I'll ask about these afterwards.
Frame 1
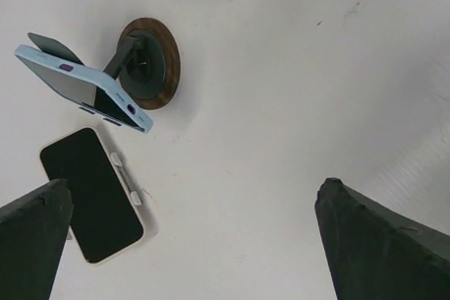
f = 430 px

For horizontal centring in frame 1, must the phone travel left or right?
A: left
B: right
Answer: B
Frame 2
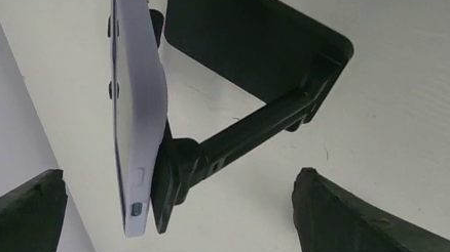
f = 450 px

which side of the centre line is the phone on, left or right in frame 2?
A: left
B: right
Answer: A
